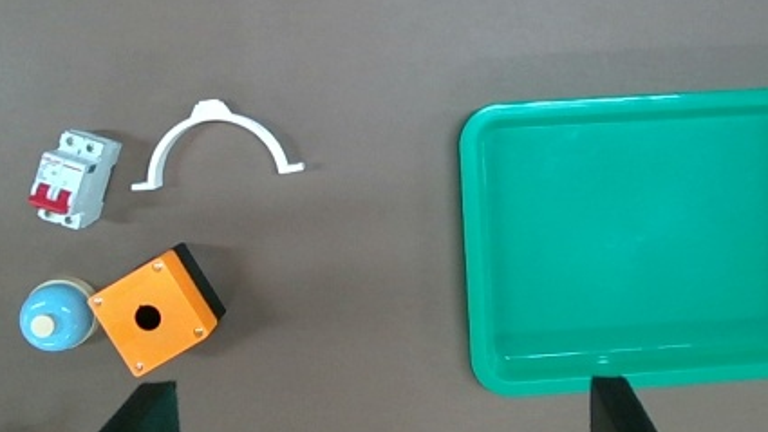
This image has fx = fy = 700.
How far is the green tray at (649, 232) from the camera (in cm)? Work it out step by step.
Actual size ≈ 26.4 cm
Opposite edges: (641, 96), (657, 384)
Size in the image = √((657 − 641)² + (384 − 96)²) = 288 px
Distance = focal length × actual size / size in the image = 700 × 26.4 / 288 = 64.2 cm
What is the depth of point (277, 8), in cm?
62.7
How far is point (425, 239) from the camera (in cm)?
64.5
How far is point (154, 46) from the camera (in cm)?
62.5
